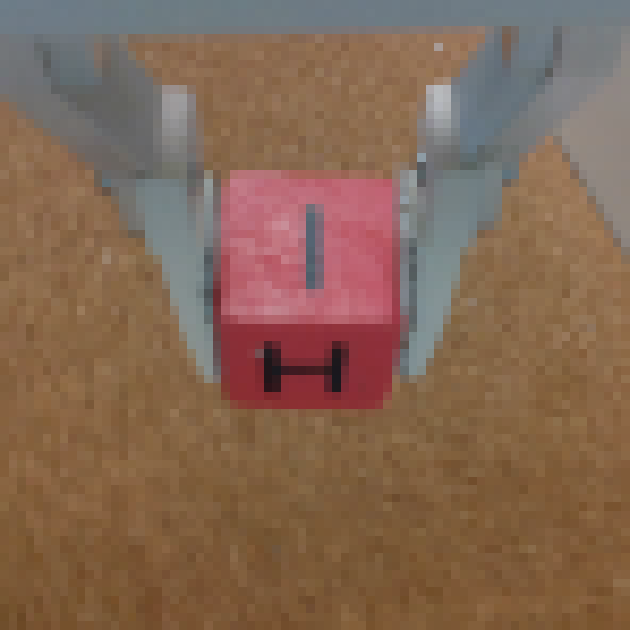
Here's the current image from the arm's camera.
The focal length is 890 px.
What distance is there between the spot seen at column 489, row 515 and the point at column 302, row 46?
12in.
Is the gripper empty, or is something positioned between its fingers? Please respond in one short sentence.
The gripper has a red block positioned between its fingers.
Can you tell how far the spot seen at column 489, row 515 is from the camera?
13in.
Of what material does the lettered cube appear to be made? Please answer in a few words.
Painted wood, it seems
whats closer to the camera the point at column 123, row 608 or the point at column 523, row 293
The point at column 123, row 608.
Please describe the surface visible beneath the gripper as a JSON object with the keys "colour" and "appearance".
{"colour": "brown", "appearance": "speckled"}
Camera-wise, the point at column 557, row 515 or the point at column 302, row 46, which is closer?
The point at column 557, row 515.
